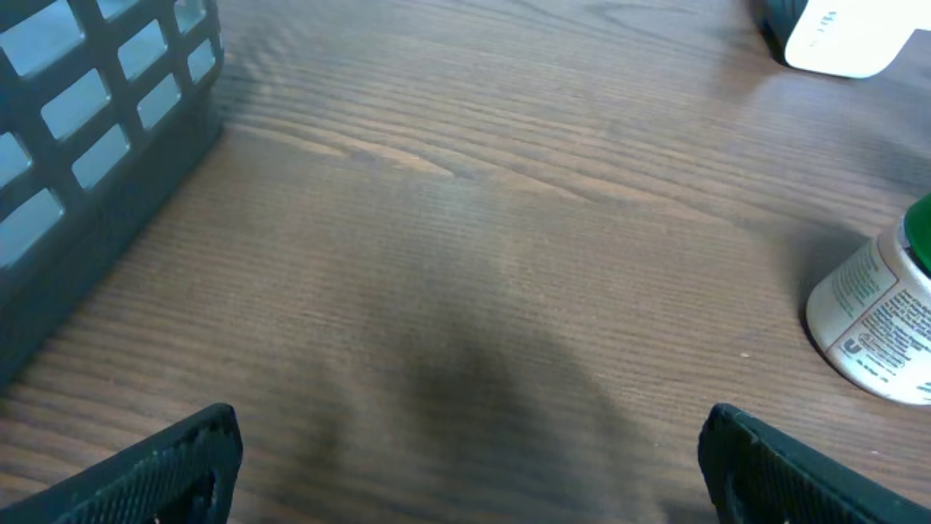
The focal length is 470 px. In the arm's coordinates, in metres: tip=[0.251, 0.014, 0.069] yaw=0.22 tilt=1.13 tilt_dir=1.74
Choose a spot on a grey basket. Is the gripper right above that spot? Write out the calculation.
Grey basket: pixel (111, 63)
Spot straight below the gripper: (434, 510)
Gap right in the image ~ -0.122 m
Gap up in the image ~ 0.118 m
Image right, in the arm's axes = (cos(yaw), sin(yaw)) = (cos(0.22), sin(0.22)) = (0.976, 0.218)
Image up, in the arm's axes = (-sin(yaw), cos(yaw)) = (-0.218, 0.976)
Move = gap right * image right + gap up * image up = -0.122 * (0.976, 0.218) + 0.118 * (-0.218, 0.976) = (-0.145, 0.089) m
New position = tip + move = (0.251, 0.014) + (-0.145, 0.089) = (0.106, 0.103) m
Distance to move = sqrt((-0.145)**2 + 0.089**2) = 0.170 m
Lined up (within 0.02 m)? 0.170 >= 0.02, so no
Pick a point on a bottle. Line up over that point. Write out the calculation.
Bottle: pixel (867, 312)
Spot straight below the gripper: (434, 510)
Gap right in the image ~ 0.171 m
Gap up in the image ~ 0.072 m
Image right, in the arm's axes = (cos(yaw), sin(yaw)) = (cos(0.22), sin(0.22)) = (0.976, 0.218)
Image up, in the arm's axes = (-sin(yaw), cos(yaw)) = (-0.218, 0.976)
Move = gap right * image right + gap up * image up = 0.171 * (0.976, 0.218) + 0.072 * (-0.218, 0.976) = (0.151, 0.108) m
New position = tip + move = (0.251, 0.014) + (0.151, 0.108) = (0.402, 0.122) m
Distance to move = sqrt(0.151**2 + 0.108**2) = 0.186 m
Lined up to begin with (within 0.02 m)? 0.186 >= 0.02, so no
